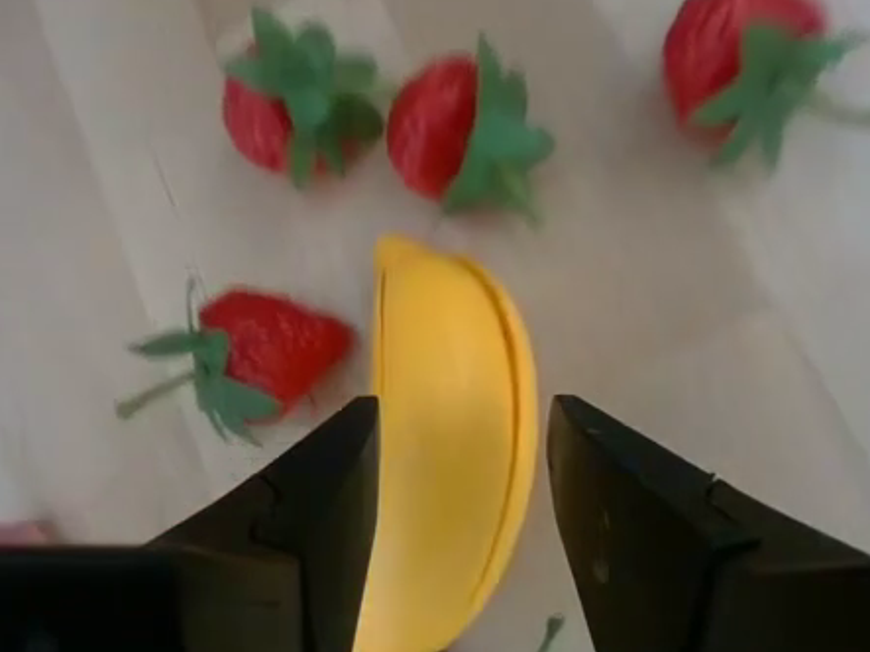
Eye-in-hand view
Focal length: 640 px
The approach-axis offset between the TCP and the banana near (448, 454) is 0.010 metres.
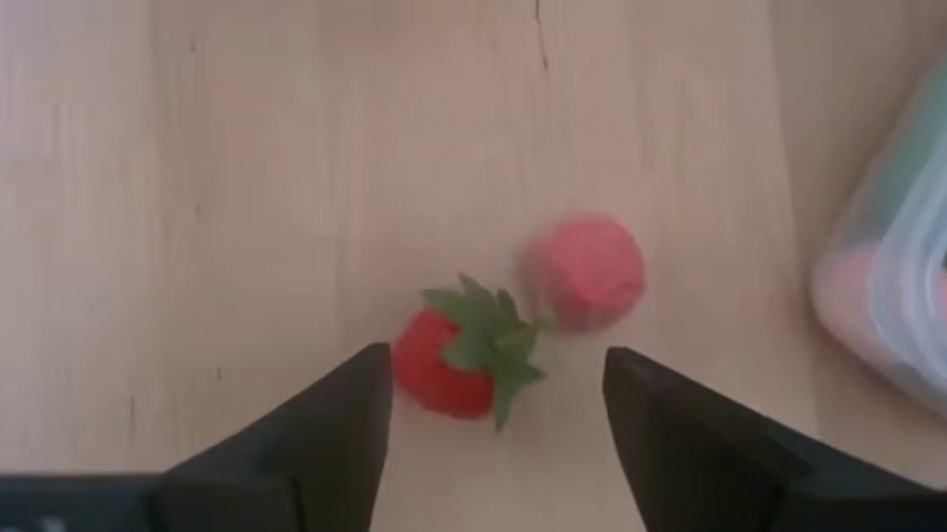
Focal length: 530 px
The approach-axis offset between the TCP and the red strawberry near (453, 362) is 0.021 metres.
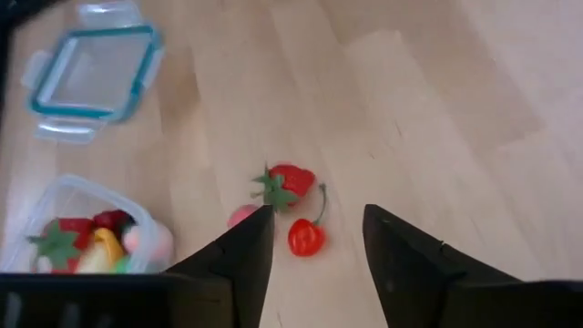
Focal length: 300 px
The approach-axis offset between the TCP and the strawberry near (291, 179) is 0.093 metres.
